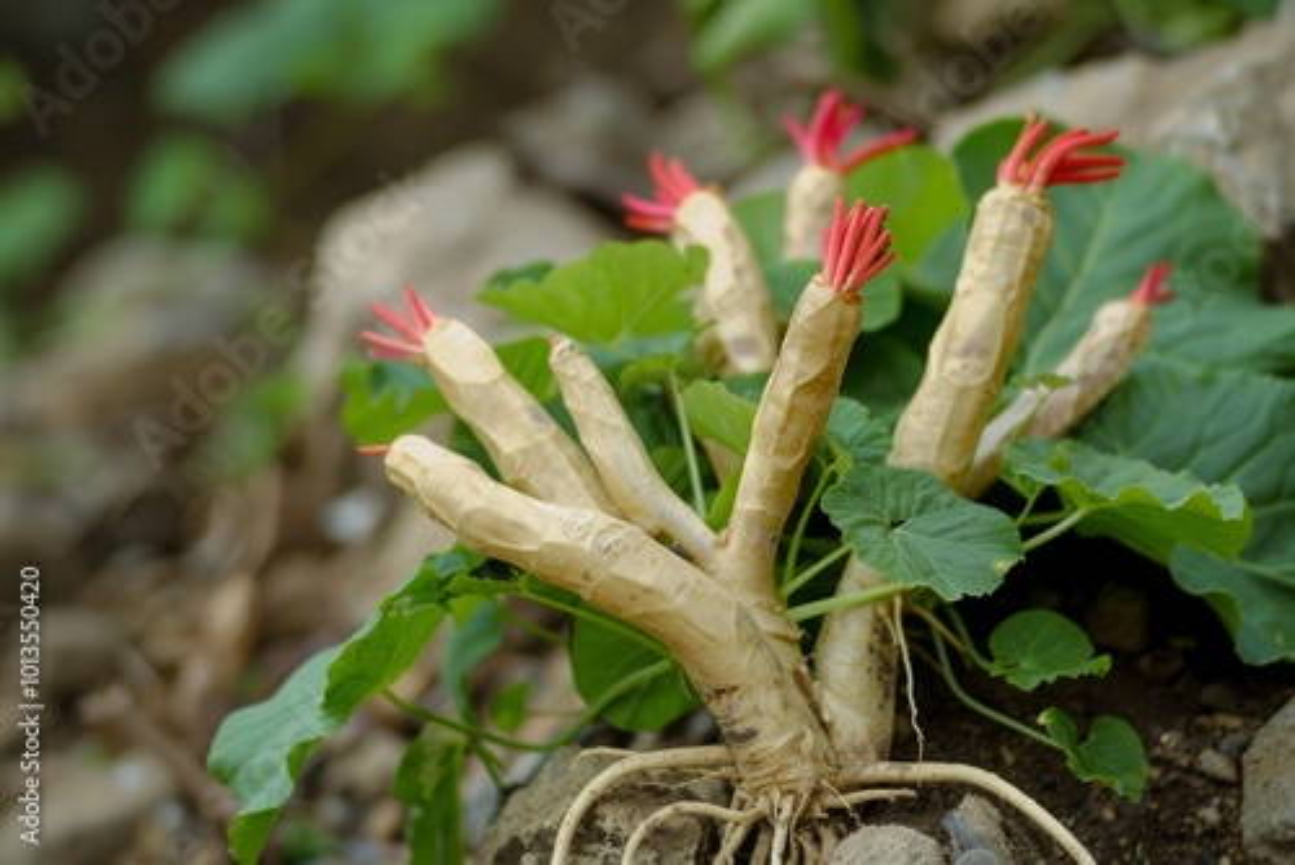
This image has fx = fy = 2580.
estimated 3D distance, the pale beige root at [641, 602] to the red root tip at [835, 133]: 20 cm
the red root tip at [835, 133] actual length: 4 cm
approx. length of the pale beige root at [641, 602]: 13 cm
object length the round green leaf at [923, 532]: 5 cm
